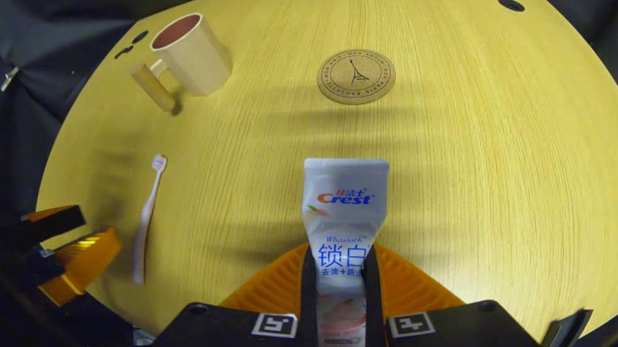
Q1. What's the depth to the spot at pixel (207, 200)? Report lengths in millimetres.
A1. 256 millimeters

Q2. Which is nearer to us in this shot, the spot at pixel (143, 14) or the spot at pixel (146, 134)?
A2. The spot at pixel (146, 134)

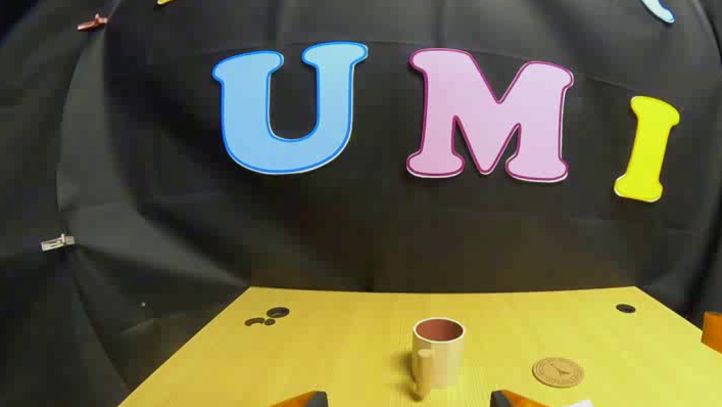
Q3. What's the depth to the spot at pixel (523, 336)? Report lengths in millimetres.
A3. 507 millimeters

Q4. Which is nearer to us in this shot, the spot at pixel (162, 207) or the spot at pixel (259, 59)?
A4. The spot at pixel (259, 59)

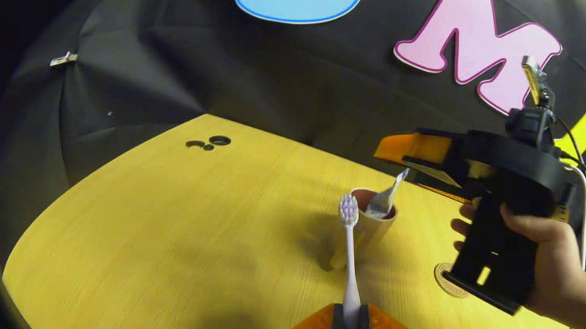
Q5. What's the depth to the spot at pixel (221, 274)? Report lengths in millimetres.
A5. 276 millimeters

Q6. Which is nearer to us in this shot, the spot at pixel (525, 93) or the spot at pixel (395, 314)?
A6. The spot at pixel (395, 314)

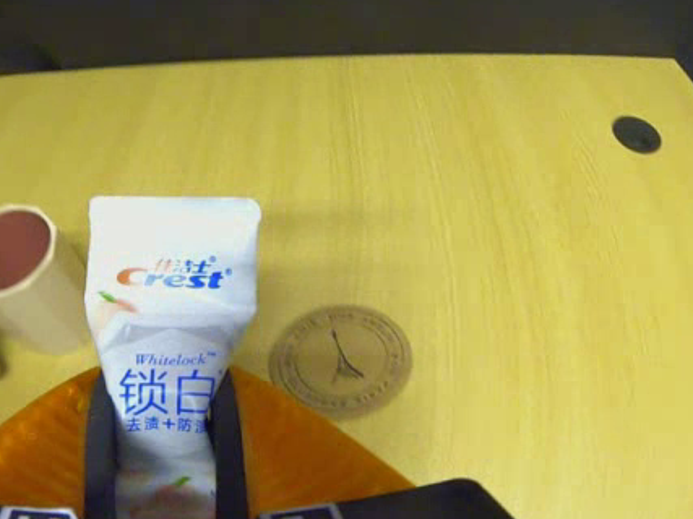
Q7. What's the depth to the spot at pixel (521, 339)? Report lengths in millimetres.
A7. 343 millimeters

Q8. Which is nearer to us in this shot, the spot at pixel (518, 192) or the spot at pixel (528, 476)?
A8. The spot at pixel (528, 476)

